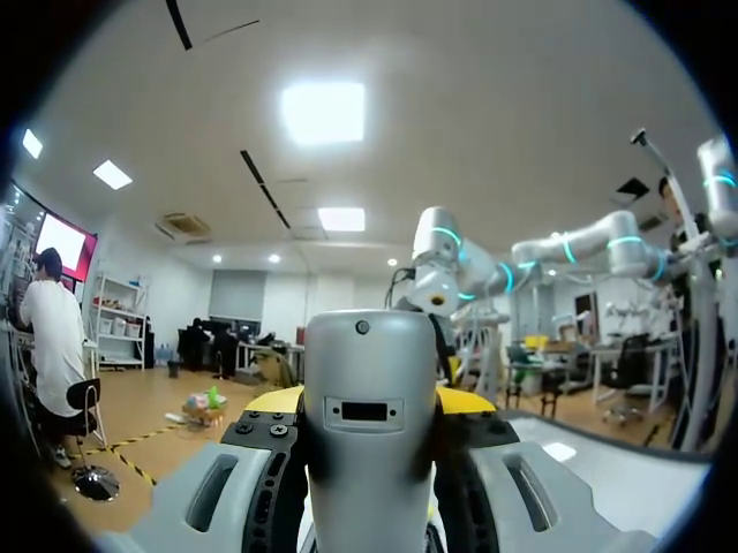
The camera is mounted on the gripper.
<question>Can you estimate how far the surface at [204, 277] is from the surface at [557, 219], in meters?</question>
<answer>7.13m</answer>
<question>Distance of the surface at [218, 408] from the lens, in meters?</question>
<answer>1.85m</answer>
<question>depth of the surface at [310, 206]
[meters]</question>
<answer>2.96m</answer>
<question>How far away does the surface at [251, 106] sit from the point where this was shot, in meters?</question>
<answer>1.35m</answer>
<question>Determine whether the surface at [204, 277] is positioned farther from the camera than the surface at [557, 219]. (Y/N)</question>
<answer>Y</answer>
<question>At what distance from the camera does the surface at [340, 320] appear, in meters?</question>
<answer>0.08m</answer>
<question>What's the camera's distance to the surface at [424, 424], in meters?</question>
<answer>0.07m</answer>
